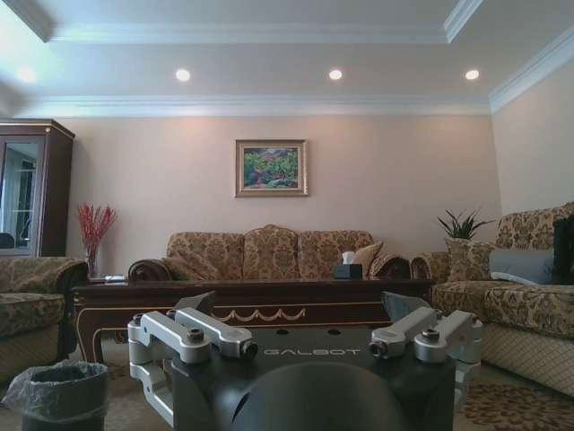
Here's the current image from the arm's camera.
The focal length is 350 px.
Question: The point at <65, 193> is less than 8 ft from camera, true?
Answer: No

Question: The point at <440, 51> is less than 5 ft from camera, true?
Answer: No

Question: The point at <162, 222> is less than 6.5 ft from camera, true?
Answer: No

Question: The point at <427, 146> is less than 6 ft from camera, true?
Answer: No

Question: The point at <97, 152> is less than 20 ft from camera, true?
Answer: Yes

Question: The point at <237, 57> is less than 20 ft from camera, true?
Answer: Yes

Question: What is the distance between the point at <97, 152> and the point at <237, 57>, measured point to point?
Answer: Somewhere around 6.2 ft.

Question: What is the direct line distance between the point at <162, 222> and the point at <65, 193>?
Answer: That's roughly 3.5 ft.

